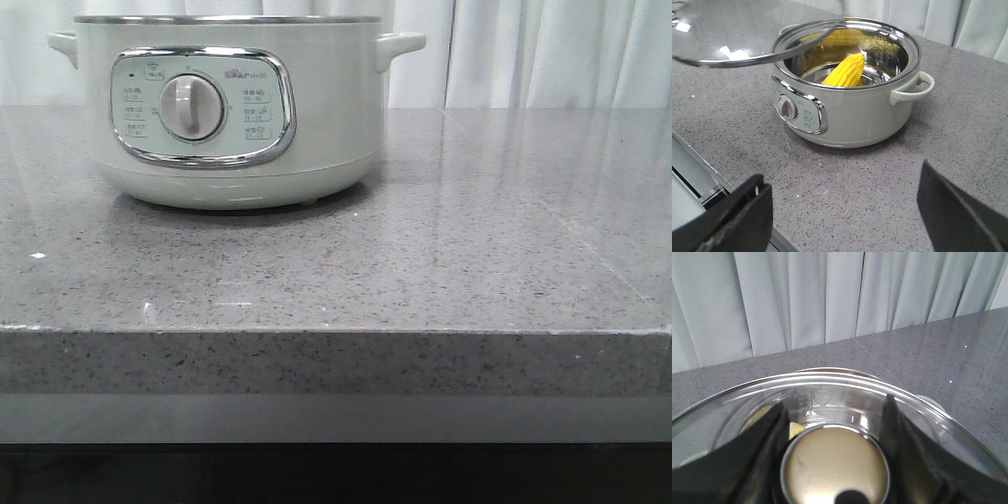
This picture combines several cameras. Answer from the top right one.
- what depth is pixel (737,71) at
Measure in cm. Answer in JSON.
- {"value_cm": 61.6}
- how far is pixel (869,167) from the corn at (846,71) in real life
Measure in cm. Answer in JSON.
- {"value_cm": 16.4}
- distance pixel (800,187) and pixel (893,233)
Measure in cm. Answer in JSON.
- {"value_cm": 14.3}
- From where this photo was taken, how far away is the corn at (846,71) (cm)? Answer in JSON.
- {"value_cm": 44.0}
